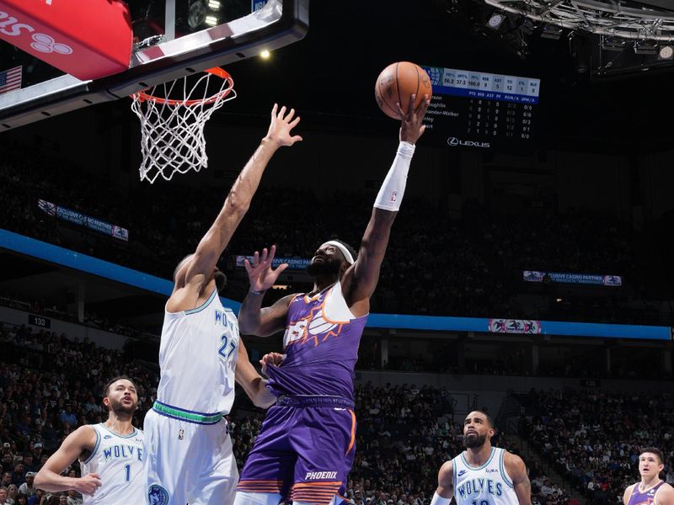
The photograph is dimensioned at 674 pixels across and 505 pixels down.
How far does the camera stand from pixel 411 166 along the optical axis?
1275 inches

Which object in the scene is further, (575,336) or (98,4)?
(575,336)

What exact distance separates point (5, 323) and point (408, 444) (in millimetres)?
11205

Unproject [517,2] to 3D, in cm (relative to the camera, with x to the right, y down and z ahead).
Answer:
(315, -437, 1488)

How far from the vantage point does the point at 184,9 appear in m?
5.27

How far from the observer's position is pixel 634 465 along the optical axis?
2384 cm

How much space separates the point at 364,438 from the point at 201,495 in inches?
776

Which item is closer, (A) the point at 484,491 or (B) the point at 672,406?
(A) the point at 484,491

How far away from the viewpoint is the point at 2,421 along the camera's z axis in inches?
605

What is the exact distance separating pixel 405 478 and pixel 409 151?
17.8m

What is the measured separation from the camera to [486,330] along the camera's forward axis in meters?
28.3

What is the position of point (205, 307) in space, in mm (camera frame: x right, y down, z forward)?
(-699, 293, 4520)

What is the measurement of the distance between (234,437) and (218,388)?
631 inches

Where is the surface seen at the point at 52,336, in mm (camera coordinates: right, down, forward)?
(-7052, 2079, 21141)

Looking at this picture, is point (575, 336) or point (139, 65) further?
point (575, 336)

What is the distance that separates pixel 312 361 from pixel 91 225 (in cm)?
2138

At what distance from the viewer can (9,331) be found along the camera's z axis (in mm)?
20531

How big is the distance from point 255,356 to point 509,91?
12.2m

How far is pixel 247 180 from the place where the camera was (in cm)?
454

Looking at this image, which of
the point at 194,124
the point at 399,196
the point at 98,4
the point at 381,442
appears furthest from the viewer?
the point at 381,442

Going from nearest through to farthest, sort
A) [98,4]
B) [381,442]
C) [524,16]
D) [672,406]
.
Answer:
1. [98,4]
2. [524,16]
3. [381,442]
4. [672,406]

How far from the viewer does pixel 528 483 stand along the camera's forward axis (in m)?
7.38

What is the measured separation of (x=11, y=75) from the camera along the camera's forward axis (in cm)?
564
